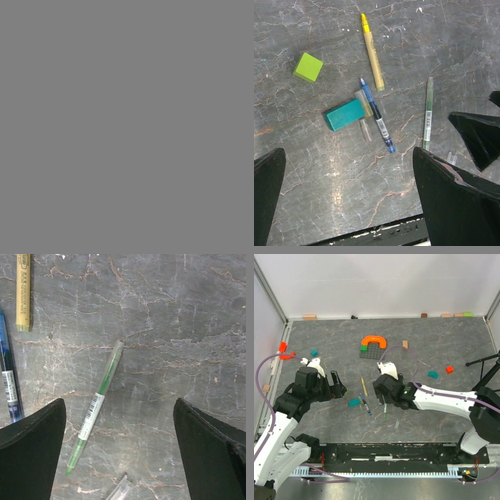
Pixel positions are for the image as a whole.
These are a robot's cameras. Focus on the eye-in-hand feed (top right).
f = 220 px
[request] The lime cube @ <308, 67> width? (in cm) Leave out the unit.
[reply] 2.6
